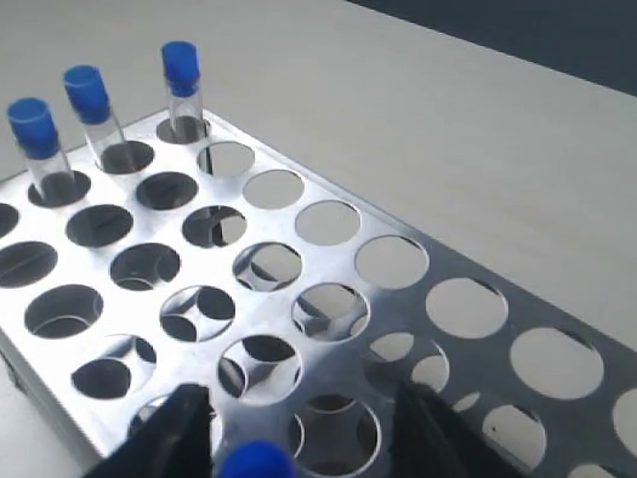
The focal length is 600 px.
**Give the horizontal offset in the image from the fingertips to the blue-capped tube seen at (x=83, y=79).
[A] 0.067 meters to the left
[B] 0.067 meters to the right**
A

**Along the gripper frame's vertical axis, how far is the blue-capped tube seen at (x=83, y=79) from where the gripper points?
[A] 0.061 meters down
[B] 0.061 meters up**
B

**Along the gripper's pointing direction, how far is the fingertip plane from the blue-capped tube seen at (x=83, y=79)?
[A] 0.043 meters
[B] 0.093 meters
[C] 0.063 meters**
B

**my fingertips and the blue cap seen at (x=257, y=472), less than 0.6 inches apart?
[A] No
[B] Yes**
A

